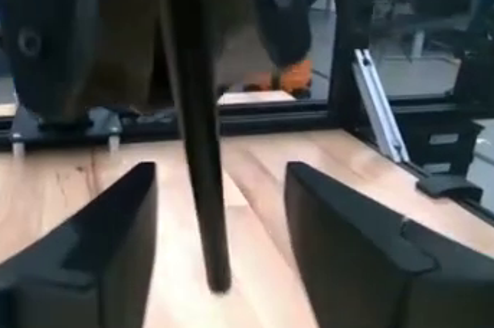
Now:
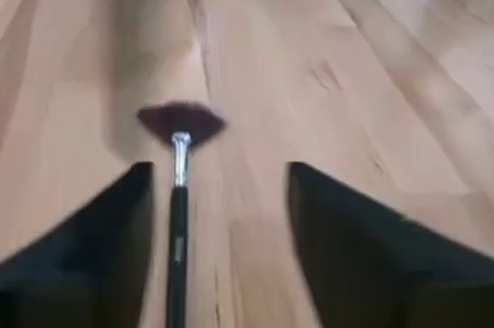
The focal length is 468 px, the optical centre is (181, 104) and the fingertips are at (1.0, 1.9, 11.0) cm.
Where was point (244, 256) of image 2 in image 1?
out of view
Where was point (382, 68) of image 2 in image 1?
[274, 248]
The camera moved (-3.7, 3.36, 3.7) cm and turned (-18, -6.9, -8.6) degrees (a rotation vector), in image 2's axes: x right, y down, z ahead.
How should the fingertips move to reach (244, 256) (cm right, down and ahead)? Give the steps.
Same point in image 1: out of view, so can't triangulate
Estimated depth ≈ 19.6 cm
Right of the camera = (x - centre x) · depth / focal length = (244 - 181) · 19.6 / 468 = 2.6 cm
Down from the camera = (y - centre y) · depth / focal length = (256 - 104) · 19.6 / 468 = 6.4 cm
Offset = (right, down, depth) - fingertips = (2.6, 6.4, 19.6) - (1.0, 1.9, 11.0) = (1.6, 4.5, 8.6) cm
Is that point where the fingertips would close? no
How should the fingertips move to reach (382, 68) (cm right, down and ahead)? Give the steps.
Same point in image 1: (274, 248)
Lens distortion: small
With the camera's turn undone = (274, 248) rotated by (18, 6.9, 8.6) degrees = (317, 115)
Disparity in x = 317 - 382 = -65 px
Pixels from centre = 317 - 181 = 136 px
Depth = (focal length · move right - pixels from centre · move ahead) / disparity = (468 · (-3.7) - 136 · 3.7) / (-65) = (-1731.6 - 503.2) / (-65) = -2234.8 / (-65) = 34.4 cm
Right of the camera = (x - centre x) · depth / focal length = (382 - 181) · 34.4 / 468 = 14.8 cm
Down from the camera = (y - centre y) · depth / focal length = (68 - 104) · 34.4 / 468 = -2.6 cm
Offset = (right, down, depth) - fingertips = (14.8, -2.6, 34.4) - (1.0, 1.9, 11.0) = (13.8, -4.5, 23.4) cm
Is that point where the fingertips would close? no
